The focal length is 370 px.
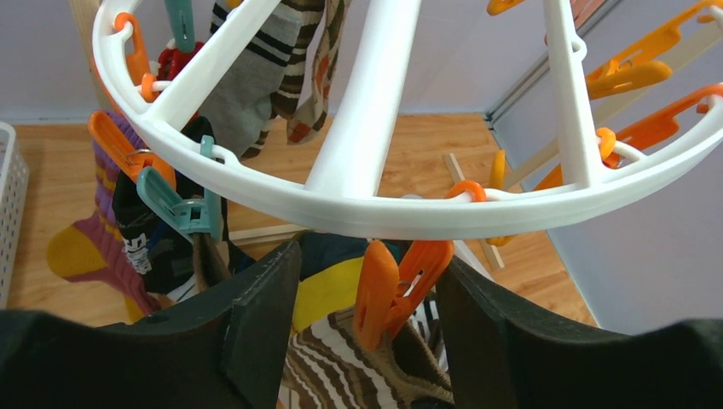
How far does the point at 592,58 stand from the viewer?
780mm

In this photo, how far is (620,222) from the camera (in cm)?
77.4

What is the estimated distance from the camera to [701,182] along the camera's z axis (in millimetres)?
645

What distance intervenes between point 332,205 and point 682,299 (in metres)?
0.868

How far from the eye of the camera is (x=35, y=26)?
434mm

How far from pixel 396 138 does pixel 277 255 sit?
70.0 centimetres

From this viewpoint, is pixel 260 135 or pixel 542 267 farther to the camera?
pixel 542 267

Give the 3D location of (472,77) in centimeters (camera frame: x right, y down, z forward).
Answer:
(23.8, -29.7, 83.5)

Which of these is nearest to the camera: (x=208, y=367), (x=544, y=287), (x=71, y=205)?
(x=208, y=367)

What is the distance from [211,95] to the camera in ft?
1.351

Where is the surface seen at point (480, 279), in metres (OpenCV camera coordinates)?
(0.032, 0.021, 0.106)

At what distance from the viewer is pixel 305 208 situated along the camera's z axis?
111mm

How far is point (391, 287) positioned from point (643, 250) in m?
0.831

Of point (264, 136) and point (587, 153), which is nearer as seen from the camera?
point (587, 153)

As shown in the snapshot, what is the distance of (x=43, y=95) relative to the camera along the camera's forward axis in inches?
20.12

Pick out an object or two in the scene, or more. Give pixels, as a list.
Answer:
- orange clip (390, 294)
- hanger (341, 213)

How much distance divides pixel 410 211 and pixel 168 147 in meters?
0.083

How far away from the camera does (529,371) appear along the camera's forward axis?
6.0cm
